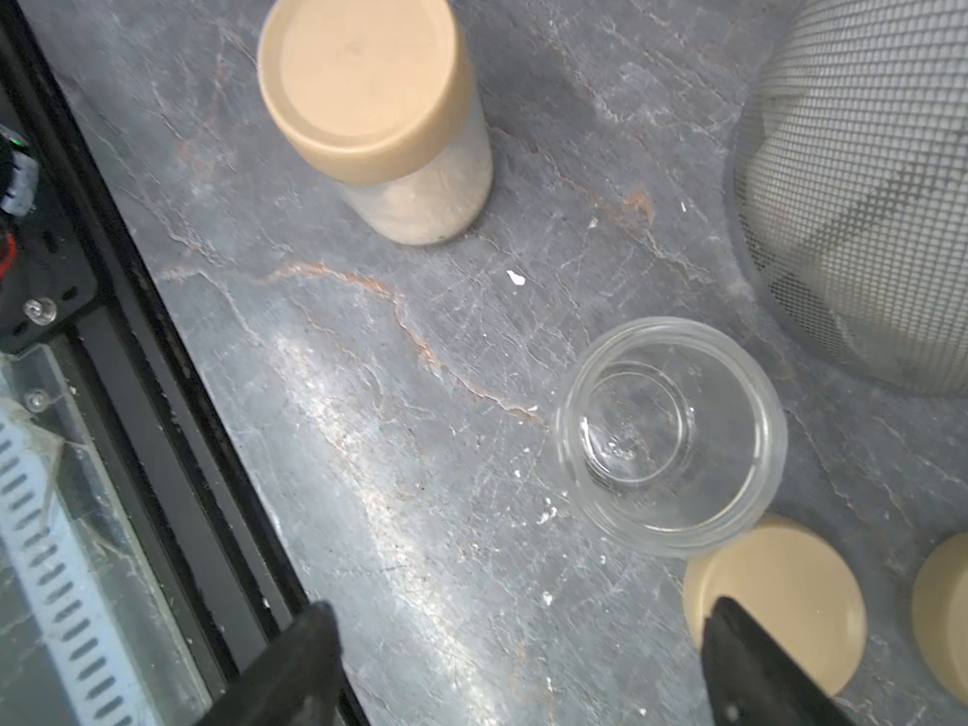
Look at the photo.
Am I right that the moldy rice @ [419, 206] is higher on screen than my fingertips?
yes

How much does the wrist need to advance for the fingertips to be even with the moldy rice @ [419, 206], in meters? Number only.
0.175

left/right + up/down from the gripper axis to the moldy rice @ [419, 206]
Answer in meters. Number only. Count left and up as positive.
(+0.051, +0.035)

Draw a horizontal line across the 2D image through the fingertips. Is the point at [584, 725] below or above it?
below

